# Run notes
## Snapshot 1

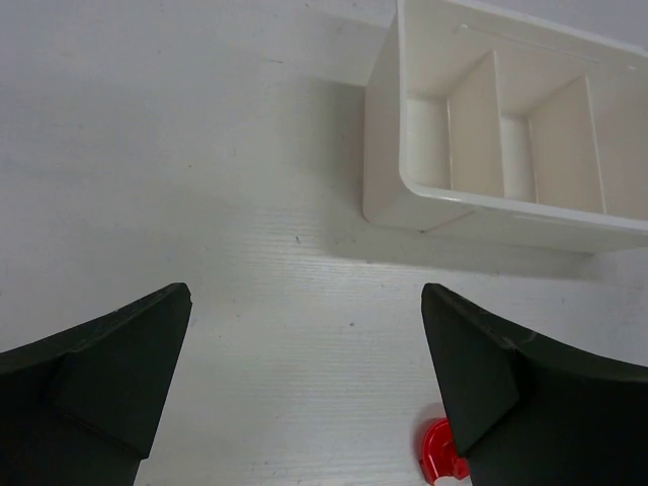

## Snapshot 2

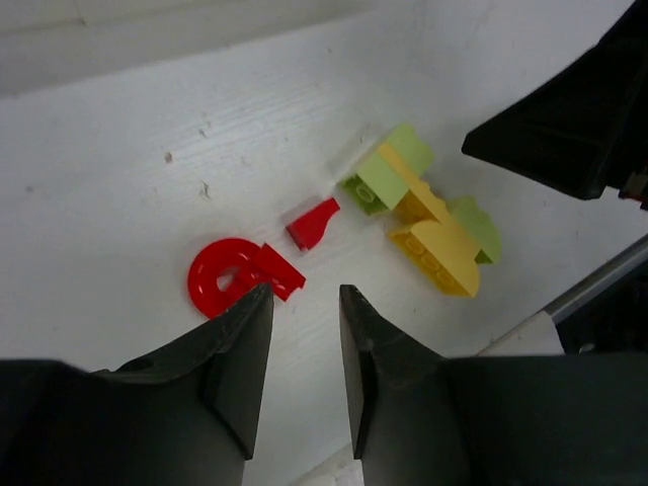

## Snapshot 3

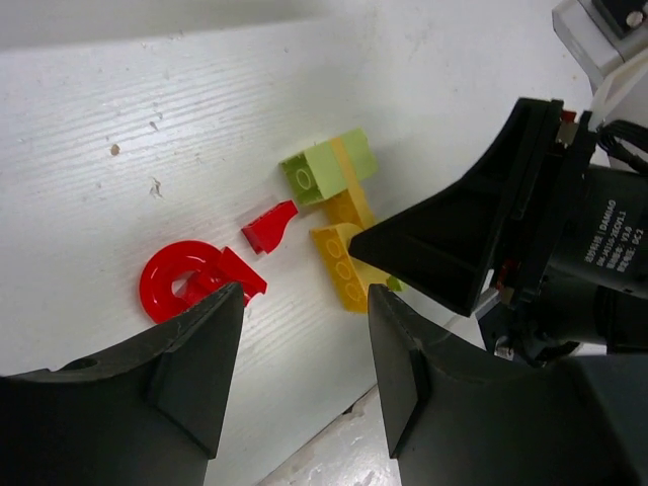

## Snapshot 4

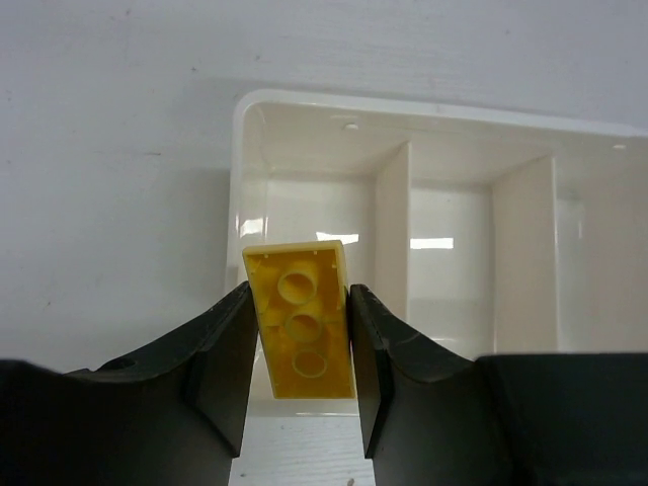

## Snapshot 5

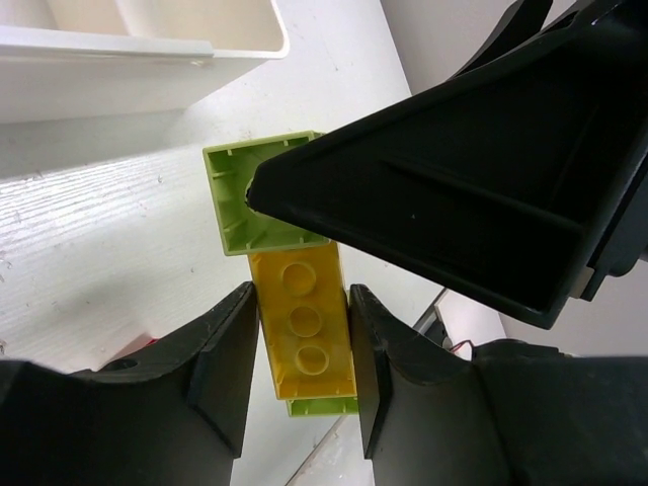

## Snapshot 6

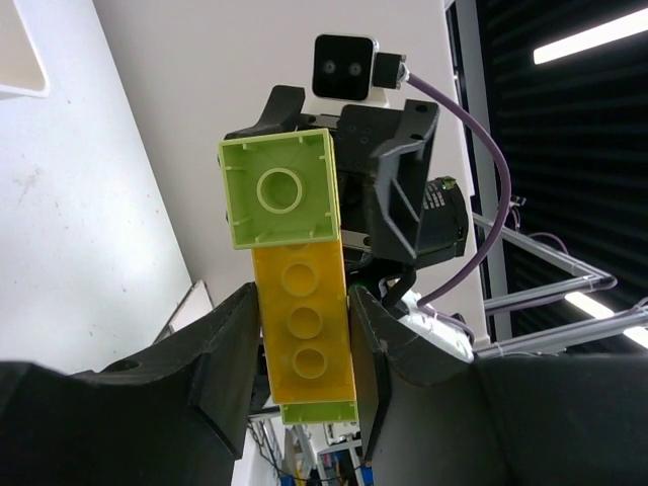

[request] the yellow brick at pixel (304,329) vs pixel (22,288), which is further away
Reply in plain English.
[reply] Pixel (22,288), by depth.
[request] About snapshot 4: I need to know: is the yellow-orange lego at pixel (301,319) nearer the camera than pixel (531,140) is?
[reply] Yes
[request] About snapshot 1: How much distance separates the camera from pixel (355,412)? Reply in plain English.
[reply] The depth is 27.7 cm.
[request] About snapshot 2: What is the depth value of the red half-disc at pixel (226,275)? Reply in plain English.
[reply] It's 22.7 cm away.
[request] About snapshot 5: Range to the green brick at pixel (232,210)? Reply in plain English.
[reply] Approximately 12.3 cm.
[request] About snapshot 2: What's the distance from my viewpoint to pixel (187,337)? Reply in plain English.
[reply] Depth: 9.3 cm.
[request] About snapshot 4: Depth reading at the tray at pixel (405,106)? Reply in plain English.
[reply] Estimated at 18.6 cm.
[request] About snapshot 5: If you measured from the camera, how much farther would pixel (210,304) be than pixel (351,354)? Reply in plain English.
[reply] Close to 13.2 cm.
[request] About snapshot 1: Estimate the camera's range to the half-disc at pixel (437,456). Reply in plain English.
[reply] 27.6 cm or so.
